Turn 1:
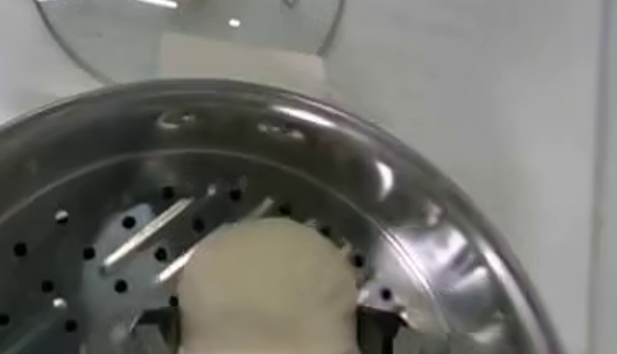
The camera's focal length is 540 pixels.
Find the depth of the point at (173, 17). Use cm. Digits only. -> 45.6
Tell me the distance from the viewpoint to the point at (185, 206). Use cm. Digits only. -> 27.4
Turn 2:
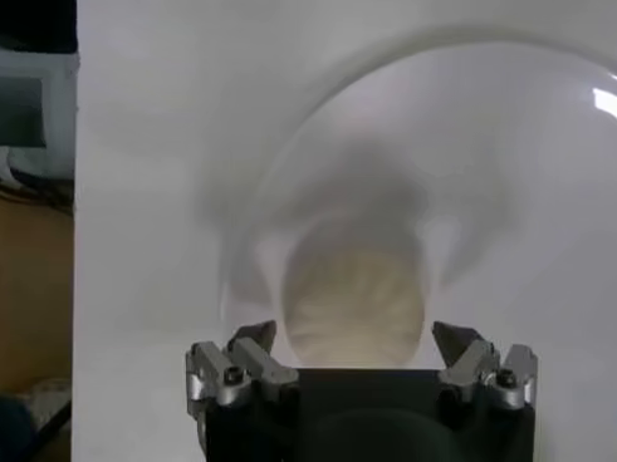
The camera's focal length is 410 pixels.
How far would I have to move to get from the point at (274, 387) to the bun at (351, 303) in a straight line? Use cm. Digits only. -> 11.1
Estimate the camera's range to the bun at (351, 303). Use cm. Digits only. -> 25.0
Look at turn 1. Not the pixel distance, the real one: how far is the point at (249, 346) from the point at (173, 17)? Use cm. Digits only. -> 33.5
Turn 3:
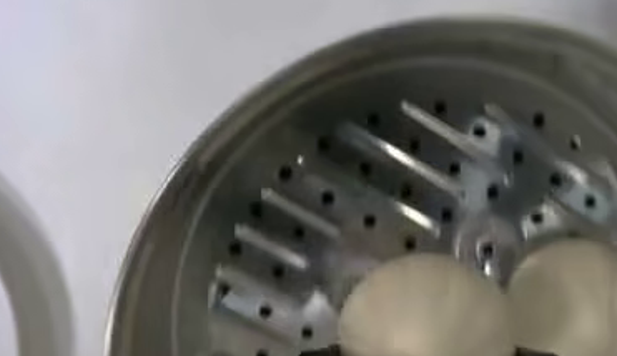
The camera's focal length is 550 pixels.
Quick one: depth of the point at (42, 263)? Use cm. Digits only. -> 43.4
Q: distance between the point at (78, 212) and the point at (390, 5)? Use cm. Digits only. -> 27.5
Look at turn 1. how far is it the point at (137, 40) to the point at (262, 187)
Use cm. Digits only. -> 23.6
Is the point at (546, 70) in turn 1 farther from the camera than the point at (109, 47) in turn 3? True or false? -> True.
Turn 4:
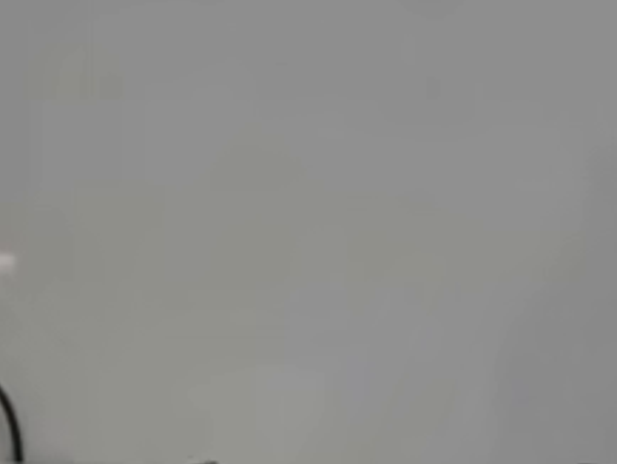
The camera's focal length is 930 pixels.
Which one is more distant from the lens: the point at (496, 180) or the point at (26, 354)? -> point at (26, 354)
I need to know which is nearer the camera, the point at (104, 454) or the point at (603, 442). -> point at (603, 442)
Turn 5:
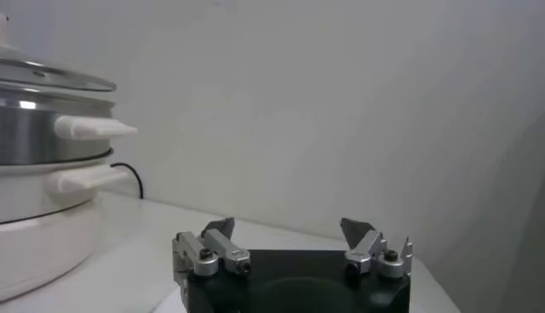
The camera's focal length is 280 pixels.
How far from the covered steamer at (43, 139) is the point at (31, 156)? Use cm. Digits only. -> 1.8
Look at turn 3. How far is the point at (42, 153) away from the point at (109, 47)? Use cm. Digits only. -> 9.0
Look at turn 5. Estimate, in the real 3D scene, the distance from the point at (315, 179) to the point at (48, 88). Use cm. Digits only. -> 45.4
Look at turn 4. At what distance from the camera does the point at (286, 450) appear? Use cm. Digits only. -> 65.3
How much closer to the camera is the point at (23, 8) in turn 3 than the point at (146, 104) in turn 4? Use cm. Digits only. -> 24.4
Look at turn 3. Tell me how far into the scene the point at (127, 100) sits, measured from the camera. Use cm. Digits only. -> 42.6
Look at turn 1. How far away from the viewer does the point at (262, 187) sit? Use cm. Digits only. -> 27.7
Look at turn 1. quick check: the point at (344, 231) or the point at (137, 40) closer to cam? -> point at (344, 231)
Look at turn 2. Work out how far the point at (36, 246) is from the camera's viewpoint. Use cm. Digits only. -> 97.2
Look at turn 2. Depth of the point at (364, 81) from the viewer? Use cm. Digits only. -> 23.9
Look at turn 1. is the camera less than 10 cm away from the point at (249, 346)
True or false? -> False.
